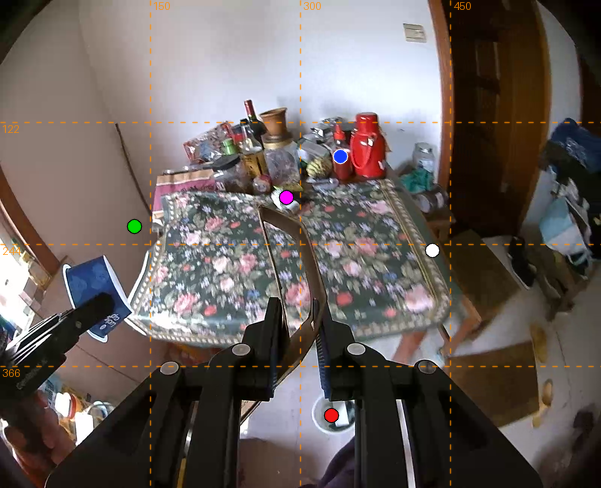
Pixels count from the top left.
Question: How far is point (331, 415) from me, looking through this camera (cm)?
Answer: about 75.8 centimeters

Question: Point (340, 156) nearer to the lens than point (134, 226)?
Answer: yes

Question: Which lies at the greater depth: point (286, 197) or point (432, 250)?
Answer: point (286, 197)

